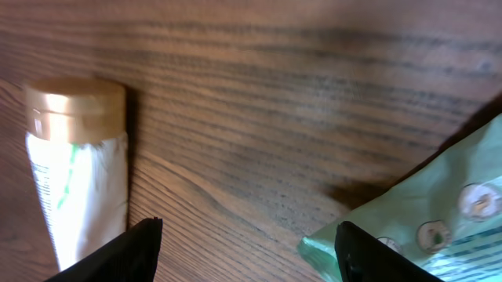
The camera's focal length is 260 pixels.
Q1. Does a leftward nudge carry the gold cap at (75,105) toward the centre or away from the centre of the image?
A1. away from the centre

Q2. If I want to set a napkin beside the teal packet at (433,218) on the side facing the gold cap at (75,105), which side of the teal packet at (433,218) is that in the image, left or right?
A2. left

